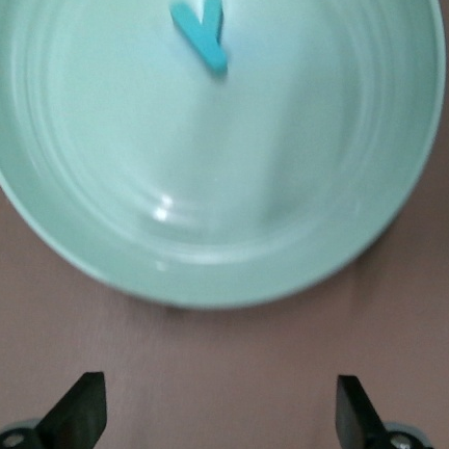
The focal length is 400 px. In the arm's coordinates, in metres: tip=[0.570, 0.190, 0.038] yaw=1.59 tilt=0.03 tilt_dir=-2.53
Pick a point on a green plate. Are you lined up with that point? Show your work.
Green plate: at (196, 187)
Spot straight below the gripper: (230, 346)
Offset right in the image ≈ -0.013 m
Offset up in the image ≈ 0.081 m
Image right, in the arm's axes = (cos(yaw), sin(yaw)) = (cos(1.59), sin(1.59)) = (-0.019, 1.000)
Image up, in the arm's axes = (-sin(yaw), cos(yaw)) = (-1.000, -0.019)
Move = offset right * image right + offset up * image up = -0.013 * (-0.019, 1.000) + 0.081 * (-1.000, -0.019) = (-0.081, -0.015) m
New position = tip + move = (0.570, 0.190) + (-0.081, -0.015) = (0.489, 0.175) m
Length of the move = sqrt((-0.081)^2 + (-0.015)^2) = 0.082 m
Lined up (within 0.02 m)? 0.082 >= 0.02, so no
